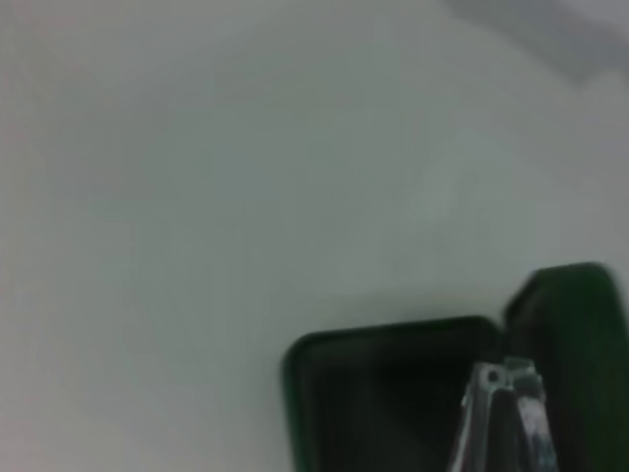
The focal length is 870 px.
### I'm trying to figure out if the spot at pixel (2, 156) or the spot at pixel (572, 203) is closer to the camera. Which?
the spot at pixel (2, 156)

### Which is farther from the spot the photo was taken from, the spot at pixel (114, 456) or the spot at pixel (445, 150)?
the spot at pixel (445, 150)

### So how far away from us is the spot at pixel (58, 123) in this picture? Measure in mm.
252 millimeters

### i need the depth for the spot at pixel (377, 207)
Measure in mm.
266 millimeters

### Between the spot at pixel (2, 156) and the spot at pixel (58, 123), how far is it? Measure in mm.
18 millimeters

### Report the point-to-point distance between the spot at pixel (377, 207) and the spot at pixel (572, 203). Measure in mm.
66 millimeters

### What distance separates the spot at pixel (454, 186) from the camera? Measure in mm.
275 millimeters

